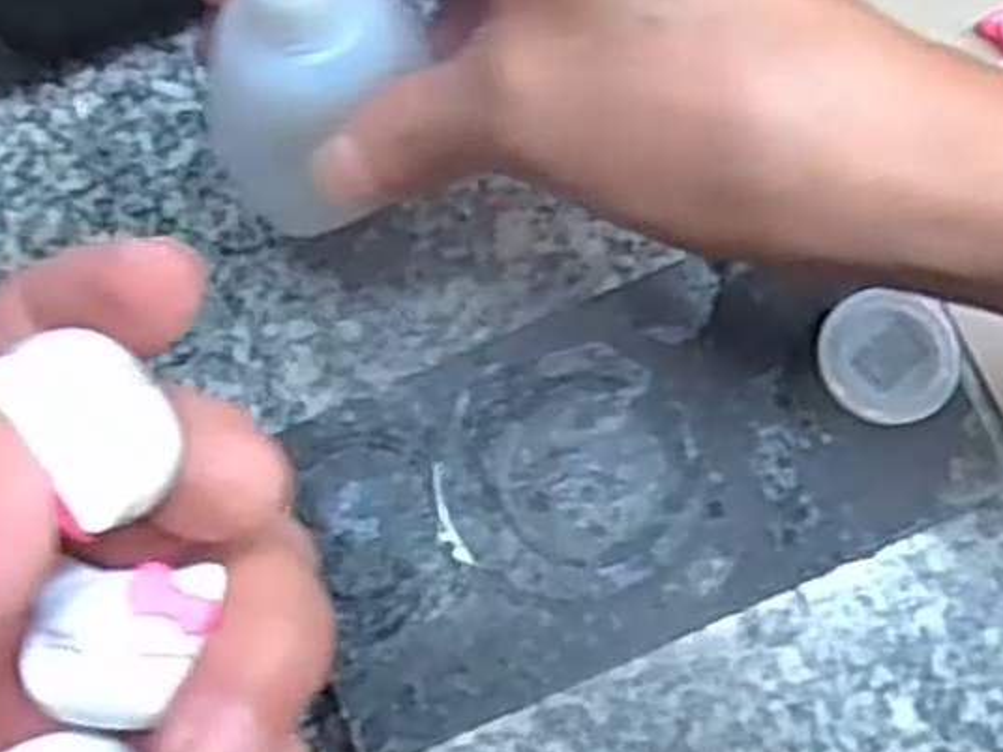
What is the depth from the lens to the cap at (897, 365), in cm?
29.4
